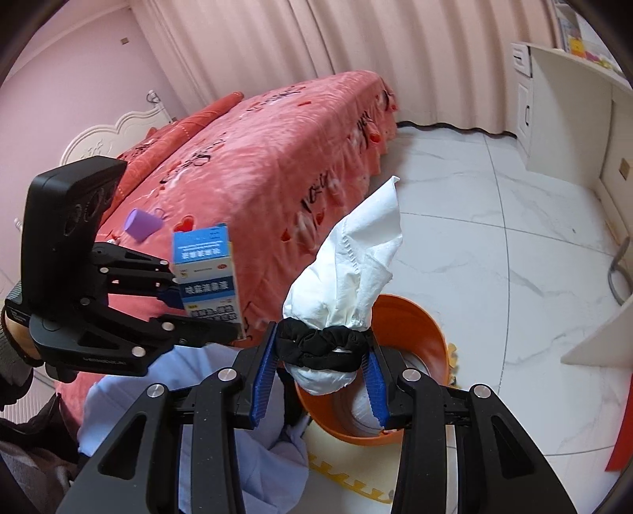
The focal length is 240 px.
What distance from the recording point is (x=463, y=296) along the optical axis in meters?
0.657

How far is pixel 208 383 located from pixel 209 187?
1.560ft

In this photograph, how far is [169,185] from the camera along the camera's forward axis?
613 millimetres

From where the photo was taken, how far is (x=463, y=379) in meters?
0.514

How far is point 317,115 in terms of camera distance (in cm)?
61.8

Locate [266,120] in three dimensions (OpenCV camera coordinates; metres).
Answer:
(-0.158, -0.479, 0.676)

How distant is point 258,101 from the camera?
3.602 ft

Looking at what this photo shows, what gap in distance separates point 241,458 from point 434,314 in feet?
2.057

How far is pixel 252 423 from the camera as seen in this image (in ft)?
0.205

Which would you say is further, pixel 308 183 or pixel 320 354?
pixel 308 183

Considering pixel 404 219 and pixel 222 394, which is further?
pixel 404 219

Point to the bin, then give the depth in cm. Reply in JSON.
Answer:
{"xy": [425, 316], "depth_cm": 31.2}

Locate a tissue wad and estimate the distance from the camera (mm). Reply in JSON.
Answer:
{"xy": [349, 276], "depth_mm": 93}

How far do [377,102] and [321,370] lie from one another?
1.202m

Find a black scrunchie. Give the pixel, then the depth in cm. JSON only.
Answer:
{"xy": [320, 341], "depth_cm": 9.3}

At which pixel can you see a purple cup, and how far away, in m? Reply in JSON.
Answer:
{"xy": [142, 223], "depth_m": 0.396}

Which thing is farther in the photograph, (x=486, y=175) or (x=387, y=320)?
(x=486, y=175)

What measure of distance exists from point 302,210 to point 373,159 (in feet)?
1.741

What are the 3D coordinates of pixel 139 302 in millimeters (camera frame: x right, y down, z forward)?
(-289, 56, 325)

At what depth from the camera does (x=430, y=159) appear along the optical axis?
3.741 ft

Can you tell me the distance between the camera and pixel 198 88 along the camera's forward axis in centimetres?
168.4
